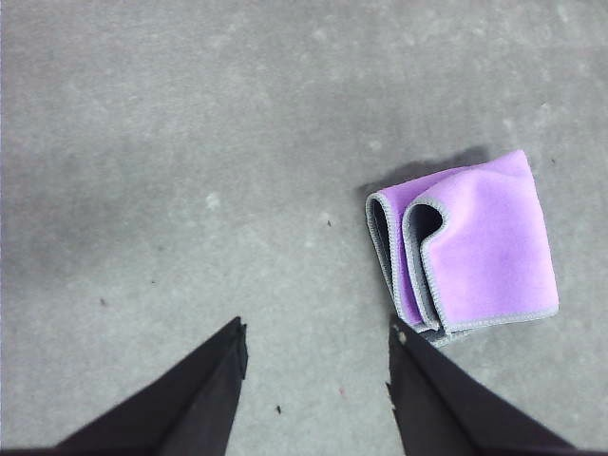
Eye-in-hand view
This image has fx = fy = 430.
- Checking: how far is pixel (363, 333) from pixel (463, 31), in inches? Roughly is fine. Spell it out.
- ten inches
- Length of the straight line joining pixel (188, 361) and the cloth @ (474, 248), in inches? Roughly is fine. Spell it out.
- eleven inches
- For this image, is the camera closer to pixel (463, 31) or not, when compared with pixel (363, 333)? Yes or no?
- no
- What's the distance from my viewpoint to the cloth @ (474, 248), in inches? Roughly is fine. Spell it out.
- thirteen inches
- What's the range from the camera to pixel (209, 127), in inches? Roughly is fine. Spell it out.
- eleven inches
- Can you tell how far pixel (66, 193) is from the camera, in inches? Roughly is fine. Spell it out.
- ten inches
